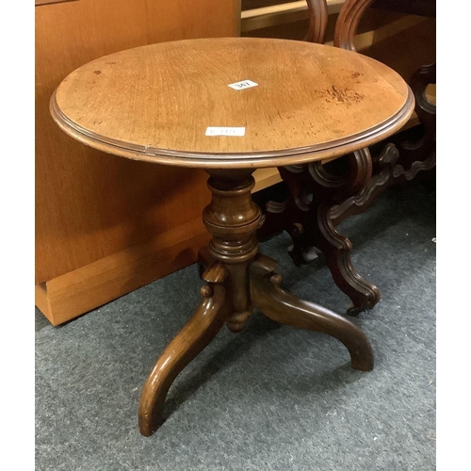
- distance camera the table leg foot at (182, 353)
(Unit: m) No need to be exact. Format: JSON
- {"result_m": 1.6}
- Along the viewing direction, how far away is the small paper sticker at (225, 131) (m)? No need to be exact. Format: JSON
- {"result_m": 1.3}
- How far is the small paper sticker at (225, 131) to the table leg foot at (182, 353) (m)? No need to be exact. Format: JSON
- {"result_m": 0.5}
- How far away from the viewer does the spot at (333, 366) sit (m)? No need to be exact. Format: JSON
- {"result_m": 1.7}
- Checking: how far is the spot at (105, 331) from my camera right now (m)? No need to be exact. Format: JSON
- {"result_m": 1.8}
- The spot at (160, 87) is how far from the spot at (125, 218) (m)? No need to be exact. Format: JSON
- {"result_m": 0.5}
- Find the distance between the spot at (125, 218) and the camera. (Unit: m) No need to be exact. Format: JSON
- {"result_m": 1.9}
- Can you tell how far the spot at (160, 87) is from the camera (m)? No need to be exact. Format: JSON
- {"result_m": 1.4}
